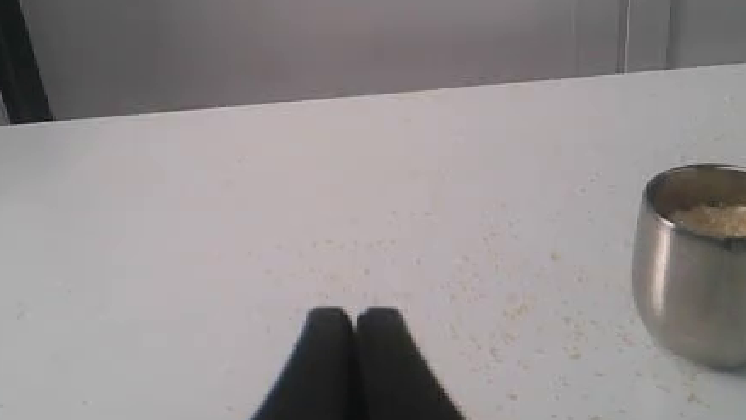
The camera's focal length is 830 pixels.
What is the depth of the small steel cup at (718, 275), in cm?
39.6
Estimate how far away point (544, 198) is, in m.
0.544
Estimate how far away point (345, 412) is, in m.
0.088
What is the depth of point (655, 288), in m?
0.385
